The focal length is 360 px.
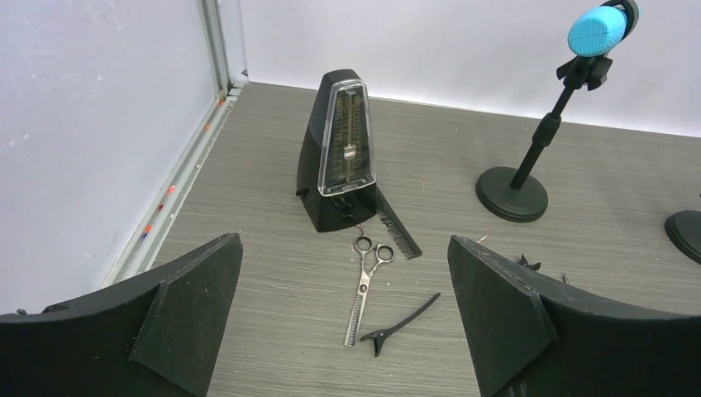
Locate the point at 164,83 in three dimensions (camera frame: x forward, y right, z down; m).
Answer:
(0.542, -0.285, -0.178)

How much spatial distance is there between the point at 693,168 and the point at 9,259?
3.342 feet

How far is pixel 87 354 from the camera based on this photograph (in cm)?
6.2

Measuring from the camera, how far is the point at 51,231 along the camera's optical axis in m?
0.366

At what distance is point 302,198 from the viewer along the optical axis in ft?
1.680

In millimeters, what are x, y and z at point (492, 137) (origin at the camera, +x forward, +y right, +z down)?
(671, 267, -116)

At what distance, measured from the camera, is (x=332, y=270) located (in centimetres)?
45.0

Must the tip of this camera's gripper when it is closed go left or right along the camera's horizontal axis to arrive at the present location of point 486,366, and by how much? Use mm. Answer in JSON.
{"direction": "right", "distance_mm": 45}

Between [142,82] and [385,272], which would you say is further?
[142,82]

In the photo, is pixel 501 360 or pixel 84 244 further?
pixel 84 244

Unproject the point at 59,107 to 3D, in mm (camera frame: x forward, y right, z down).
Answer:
(356, -294, -93)

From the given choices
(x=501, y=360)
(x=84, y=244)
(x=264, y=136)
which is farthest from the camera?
(x=264, y=136)

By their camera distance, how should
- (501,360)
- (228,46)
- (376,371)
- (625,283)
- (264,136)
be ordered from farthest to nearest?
(228,46), (264,136), (625,283), (376,371), (501,360)

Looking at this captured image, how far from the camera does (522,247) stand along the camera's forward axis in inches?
19.76

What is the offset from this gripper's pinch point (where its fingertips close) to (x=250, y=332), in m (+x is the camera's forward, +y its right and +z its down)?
(0.240, -0.107, 0.128)

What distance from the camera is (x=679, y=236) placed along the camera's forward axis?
0.526 m

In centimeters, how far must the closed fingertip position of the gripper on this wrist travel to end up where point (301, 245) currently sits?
33.1

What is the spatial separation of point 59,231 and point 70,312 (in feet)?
1.313

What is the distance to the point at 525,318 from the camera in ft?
0.280

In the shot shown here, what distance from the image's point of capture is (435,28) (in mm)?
646

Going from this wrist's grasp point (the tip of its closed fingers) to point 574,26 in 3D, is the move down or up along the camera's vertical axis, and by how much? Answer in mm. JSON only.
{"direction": "up", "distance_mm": 192}

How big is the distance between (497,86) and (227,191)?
55.7 centimetres

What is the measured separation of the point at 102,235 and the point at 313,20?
1.615 ft

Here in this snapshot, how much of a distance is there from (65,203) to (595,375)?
474 mm

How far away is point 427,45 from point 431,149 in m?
0.204

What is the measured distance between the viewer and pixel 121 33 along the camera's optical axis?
0.434 meters

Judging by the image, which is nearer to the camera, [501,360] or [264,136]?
[501,360]
